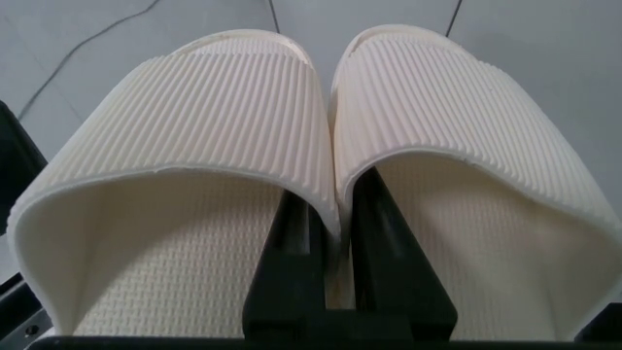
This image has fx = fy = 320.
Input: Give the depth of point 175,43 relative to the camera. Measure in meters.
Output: 0.900
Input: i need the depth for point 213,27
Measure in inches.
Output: 35.6
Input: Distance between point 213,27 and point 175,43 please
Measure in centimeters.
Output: 11.6
